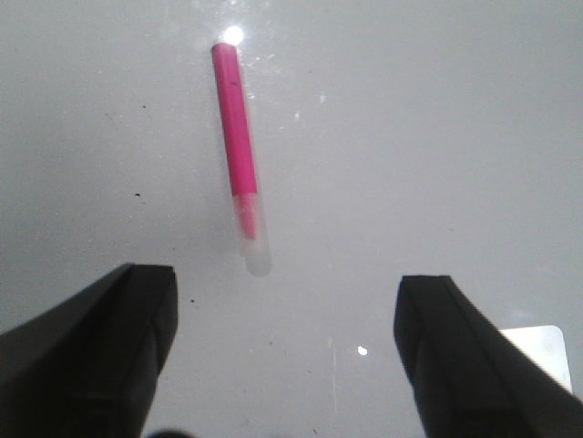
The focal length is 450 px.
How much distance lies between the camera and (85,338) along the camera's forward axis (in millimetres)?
81

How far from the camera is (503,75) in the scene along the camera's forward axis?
282 mm

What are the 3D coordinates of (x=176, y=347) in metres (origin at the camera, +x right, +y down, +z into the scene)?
(-0.068, 0.087, 0.262)

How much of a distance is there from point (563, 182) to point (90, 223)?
287mm

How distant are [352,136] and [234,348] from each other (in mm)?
146

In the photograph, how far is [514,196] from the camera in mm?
270

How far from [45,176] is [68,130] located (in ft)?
0.105

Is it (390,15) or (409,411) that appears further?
(390,15)

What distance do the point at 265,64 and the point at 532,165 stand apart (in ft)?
0.578

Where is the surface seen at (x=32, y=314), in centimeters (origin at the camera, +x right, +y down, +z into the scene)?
(-15.5, 6.9, 26.8)

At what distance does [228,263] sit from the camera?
0.269 metres

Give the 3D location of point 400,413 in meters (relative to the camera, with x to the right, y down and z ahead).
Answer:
(0.061, 0.121, 0.253)

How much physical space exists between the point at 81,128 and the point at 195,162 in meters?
0.077

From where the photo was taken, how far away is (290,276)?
267 millimetres

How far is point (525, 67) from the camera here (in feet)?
0.925

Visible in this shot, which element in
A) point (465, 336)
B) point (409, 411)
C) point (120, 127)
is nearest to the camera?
point (465, 336)

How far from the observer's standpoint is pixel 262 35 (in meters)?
0.292

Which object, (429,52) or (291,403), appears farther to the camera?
(429,52)

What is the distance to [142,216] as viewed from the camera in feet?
0.904

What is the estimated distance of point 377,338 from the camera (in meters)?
0.260

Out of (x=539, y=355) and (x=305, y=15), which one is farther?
(x=305, y=15)

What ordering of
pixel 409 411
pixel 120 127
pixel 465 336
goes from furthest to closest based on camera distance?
pixel 120 127, pixel 409 411, pixel 465 336

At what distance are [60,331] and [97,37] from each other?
26.8cm
